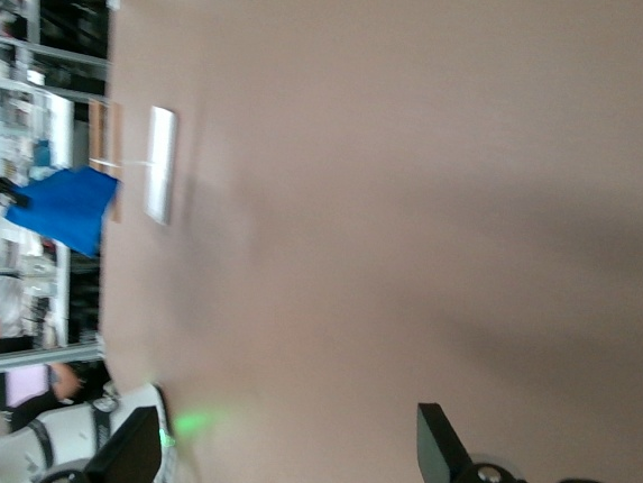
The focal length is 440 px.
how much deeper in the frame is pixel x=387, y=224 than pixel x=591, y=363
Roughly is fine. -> 15cm.
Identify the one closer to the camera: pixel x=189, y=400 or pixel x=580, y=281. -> Pixel x=580, y=281.
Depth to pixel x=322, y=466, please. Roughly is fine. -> 51cm.
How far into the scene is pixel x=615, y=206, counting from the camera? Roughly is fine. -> 27cm.
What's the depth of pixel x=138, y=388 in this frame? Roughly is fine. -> 114cm.
